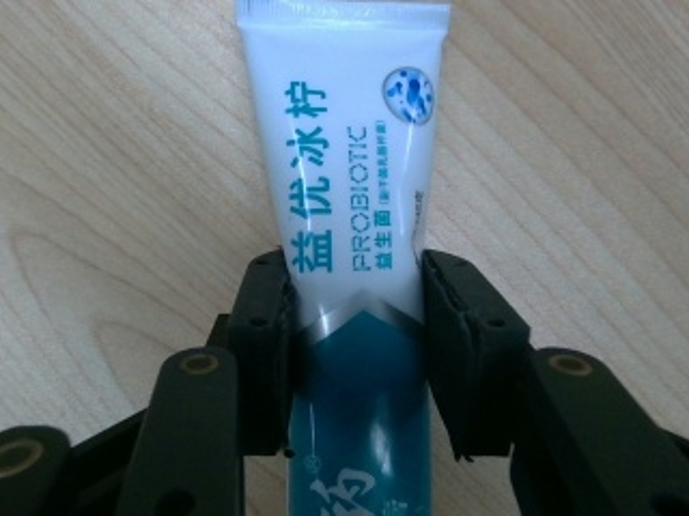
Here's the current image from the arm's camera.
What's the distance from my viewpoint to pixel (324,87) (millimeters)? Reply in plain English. The distance from the camera to pixel (324,87) is 81 mm.
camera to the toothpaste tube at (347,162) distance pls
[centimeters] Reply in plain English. The depth of the toothpaste tube at (347,162) is 8.0 cm.
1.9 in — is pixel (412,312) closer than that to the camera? No
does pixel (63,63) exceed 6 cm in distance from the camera Yes
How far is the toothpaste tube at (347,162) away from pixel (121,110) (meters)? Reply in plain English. Between the toothpaste tube at (347,162) and pixel (121,110), the distance is 0.062 m.
